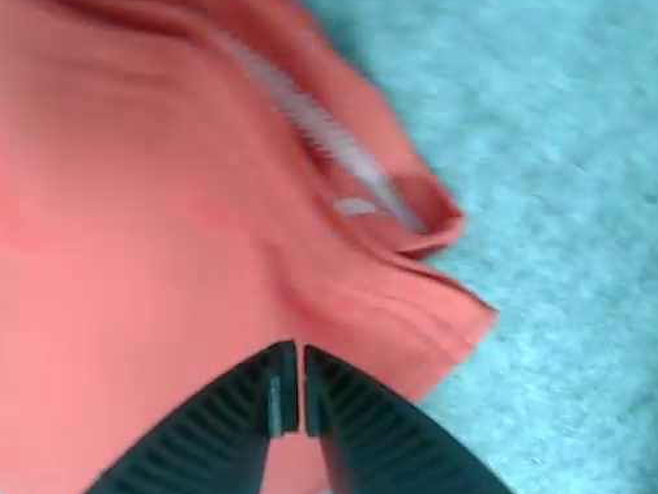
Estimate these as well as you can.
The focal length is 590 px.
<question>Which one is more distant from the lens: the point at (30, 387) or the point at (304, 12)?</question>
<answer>point at (30, 387)</answer>
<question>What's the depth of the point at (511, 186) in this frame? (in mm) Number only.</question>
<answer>174</answer>
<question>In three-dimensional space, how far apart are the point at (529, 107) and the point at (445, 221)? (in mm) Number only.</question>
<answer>39</answer>
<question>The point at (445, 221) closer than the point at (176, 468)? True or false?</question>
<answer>false</answer>
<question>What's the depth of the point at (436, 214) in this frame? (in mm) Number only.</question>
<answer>163</answer>
